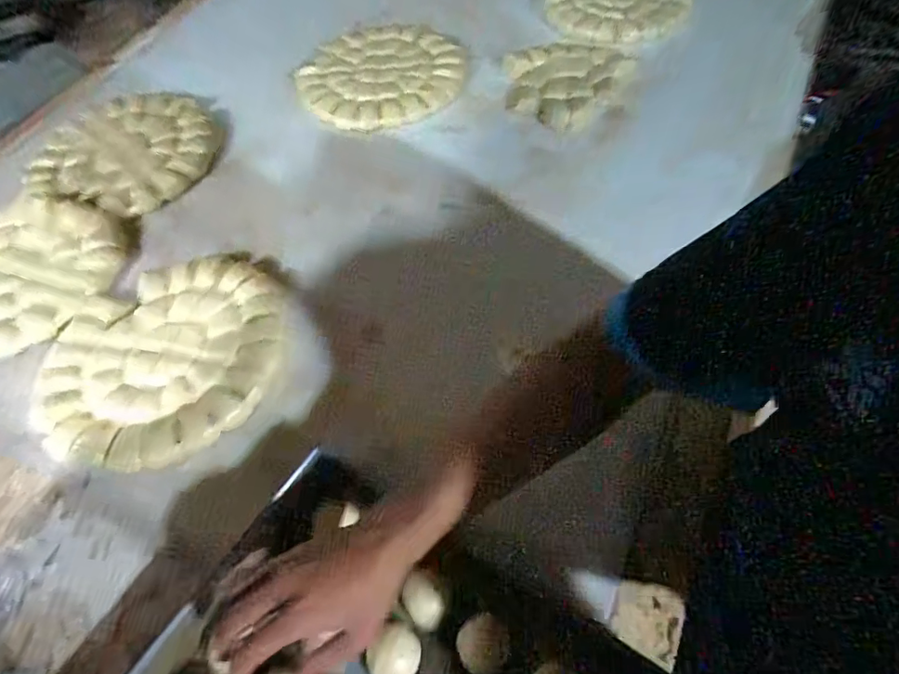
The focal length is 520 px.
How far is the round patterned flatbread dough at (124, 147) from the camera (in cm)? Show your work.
Opposite edges: (30, 193), (205, 106)
Actual size ≈ 31.2 cm
Size in pixels = √((205 − 30)² + (193 − 106)²) = 195 px
Distance = focal length × actual size ÷ size in pixels = 520 × 31.2 ÷ 195 = 83.2 cm
